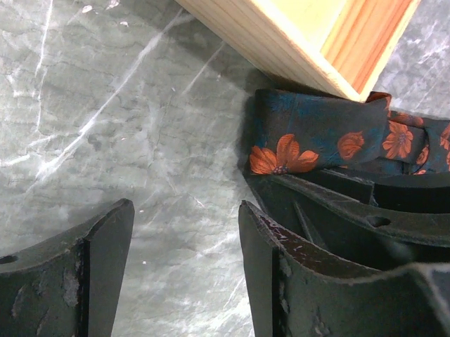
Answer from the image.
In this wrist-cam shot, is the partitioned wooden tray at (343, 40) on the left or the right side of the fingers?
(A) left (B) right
(B) right

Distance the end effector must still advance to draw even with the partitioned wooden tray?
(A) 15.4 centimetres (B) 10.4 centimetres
(B) 10.4 centimetres

